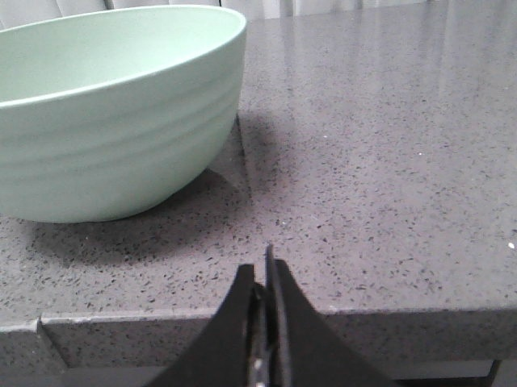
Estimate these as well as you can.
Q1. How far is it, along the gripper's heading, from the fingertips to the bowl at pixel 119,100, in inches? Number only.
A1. 2.4

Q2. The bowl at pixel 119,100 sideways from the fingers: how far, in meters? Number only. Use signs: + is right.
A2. -0.057

